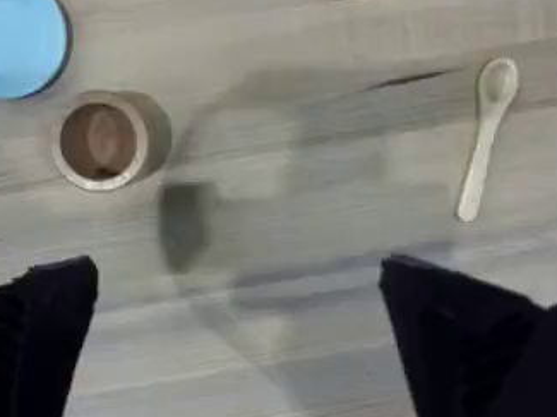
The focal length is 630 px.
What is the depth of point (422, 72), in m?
0.42
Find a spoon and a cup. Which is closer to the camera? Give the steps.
Spoon: pixel (484, 138), depth ≈ 42.2 cm
Cup: pixel (100, 141), depth ≈ 38.3 cm
Depths: 38.3 < 42.2
Answer: cup
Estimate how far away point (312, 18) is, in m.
0.41
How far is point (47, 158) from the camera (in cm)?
41.6
